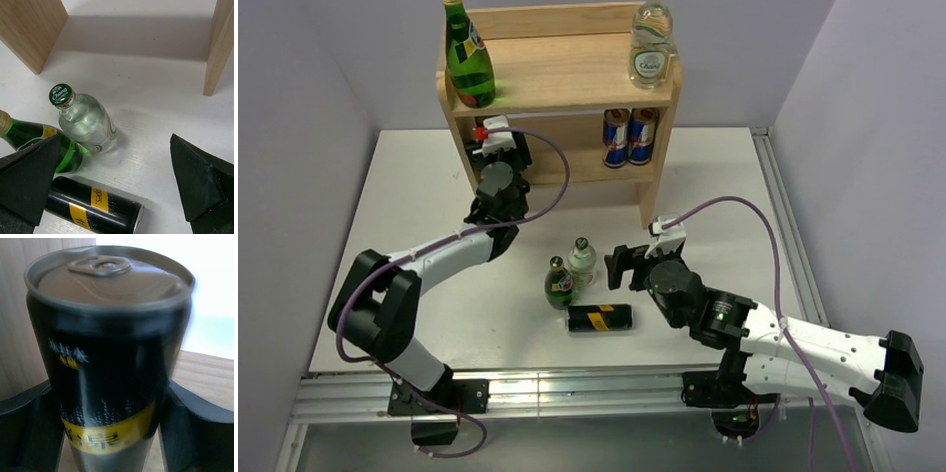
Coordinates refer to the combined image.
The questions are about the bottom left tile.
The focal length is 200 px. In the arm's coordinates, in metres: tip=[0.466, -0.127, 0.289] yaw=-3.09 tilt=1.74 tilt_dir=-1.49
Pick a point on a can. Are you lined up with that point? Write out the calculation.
Can: pixel (112, 352)
Going straight down, the gripper lands at: (107, 415)
Error right in the picture ≈ -0.005 m (measured in the arm's xy plane; from this camera angle, the point appears right of the landing spot)
Error up in the picture ≈ -0.052 m (measured in the arm's xy plane; from this camera angle, the point appears above the landing spot)
Picture right, in the arm's axes = (cos(yaw), sin(yaw)) = (cos(-3.09), sin(-3.09)) = (-0.999, -0.052)
Picture up, in the arm's axes = (-sin(yaw), cos(yaw)) = (0.052, -0.999)
Move = error right · picture right + error up · picture up = -0.005 · (-0.999, -0.052) + (-0.052) · (0.052, -0.999) = (0.002, 0.052) m
Target = tip + move = (0.466, -0.127) + (0.002, 0.052) = (0.468, -0.075) m
Length of the move = √(0.002² + 0.052²) = 0.052 m
Lined up (within 0.02 m)? 0.052 ≥ 0.02, so no
